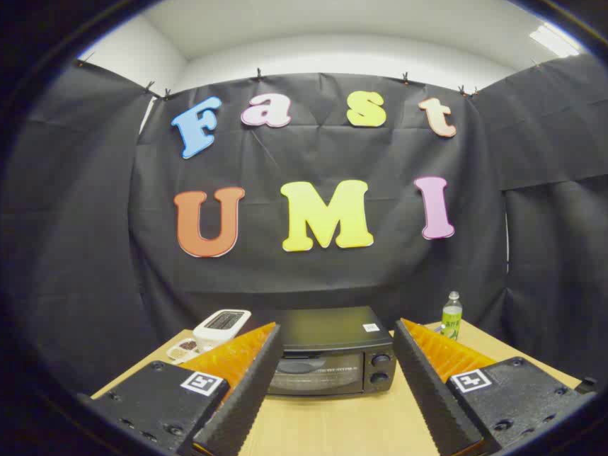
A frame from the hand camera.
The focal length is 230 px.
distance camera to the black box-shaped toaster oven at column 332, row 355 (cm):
37.0
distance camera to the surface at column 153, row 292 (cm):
77.3
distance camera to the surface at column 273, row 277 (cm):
80.3
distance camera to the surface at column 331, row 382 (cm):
37.4
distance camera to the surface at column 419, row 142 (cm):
82.6
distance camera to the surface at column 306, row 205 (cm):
82.7
